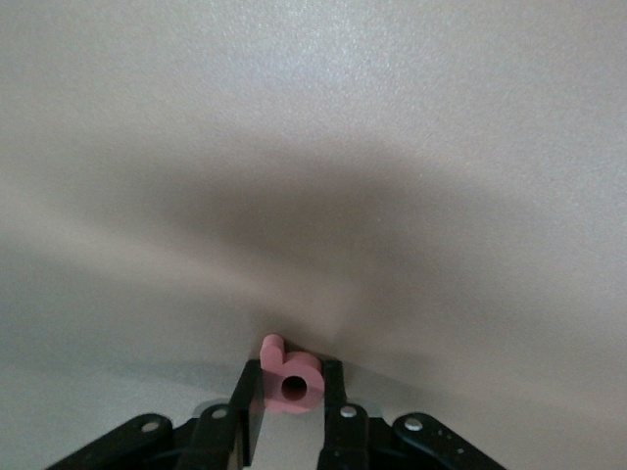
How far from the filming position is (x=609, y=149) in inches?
5.08

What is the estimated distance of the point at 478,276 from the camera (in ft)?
0.47

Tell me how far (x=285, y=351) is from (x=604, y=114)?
0.14 metres

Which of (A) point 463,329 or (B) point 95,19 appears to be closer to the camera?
(B) point 95,19

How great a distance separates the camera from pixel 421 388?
158 millimetres

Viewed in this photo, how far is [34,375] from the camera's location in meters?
0.15

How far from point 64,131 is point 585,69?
172mm

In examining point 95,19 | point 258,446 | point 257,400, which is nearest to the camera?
point 95,19

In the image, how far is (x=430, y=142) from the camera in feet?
0.42

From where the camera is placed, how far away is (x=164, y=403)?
6.28 inches

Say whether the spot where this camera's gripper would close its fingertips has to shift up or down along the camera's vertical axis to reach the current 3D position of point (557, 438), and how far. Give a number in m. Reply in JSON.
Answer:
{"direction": "down", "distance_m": 0.026}

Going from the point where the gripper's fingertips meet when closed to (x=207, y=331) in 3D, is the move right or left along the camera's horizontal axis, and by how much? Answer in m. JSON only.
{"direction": "left", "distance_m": 0.033}

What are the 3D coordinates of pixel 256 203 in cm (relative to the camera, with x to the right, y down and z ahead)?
(-2.1, -1.3, 13.4)

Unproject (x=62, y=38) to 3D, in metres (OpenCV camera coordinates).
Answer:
(-0.079, -0.063, 0.117)

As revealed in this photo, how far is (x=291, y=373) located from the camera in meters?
0.14

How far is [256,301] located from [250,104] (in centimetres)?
7.1

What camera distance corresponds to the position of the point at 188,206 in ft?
0.44

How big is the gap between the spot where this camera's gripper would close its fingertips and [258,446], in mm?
34

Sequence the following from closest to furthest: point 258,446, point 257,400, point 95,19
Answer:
point 95,19 < point 257,400 < point 258,446

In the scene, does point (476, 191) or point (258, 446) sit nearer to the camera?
point (476, 191)

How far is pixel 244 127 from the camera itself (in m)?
0.13

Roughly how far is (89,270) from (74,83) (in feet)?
0.21

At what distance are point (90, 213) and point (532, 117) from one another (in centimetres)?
15.6

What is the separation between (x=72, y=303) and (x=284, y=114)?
108mm

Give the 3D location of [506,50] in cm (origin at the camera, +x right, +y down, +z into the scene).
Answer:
(6.0, -6.0, 11.9)

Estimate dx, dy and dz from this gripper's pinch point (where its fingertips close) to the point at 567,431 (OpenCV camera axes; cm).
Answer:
(12.1, 2.2, 0.2)

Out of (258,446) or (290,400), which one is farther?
(258,446)
